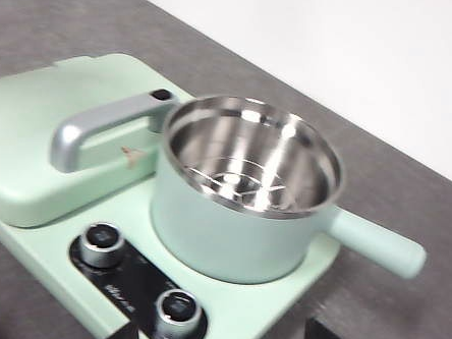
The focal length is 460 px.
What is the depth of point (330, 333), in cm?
11.2
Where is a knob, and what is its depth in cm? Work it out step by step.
Location: (101, 241)
Opposite edges: (102, 222), (102, 267)
Apparent size = 267 - 222 = 45 px
Real size ≈ 3.7 cm
Depth = focal length * real size / apparent size = 460 * 3.7 / 45 = 37.8 cm
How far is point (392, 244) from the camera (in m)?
0.372
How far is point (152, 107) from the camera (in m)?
0.417
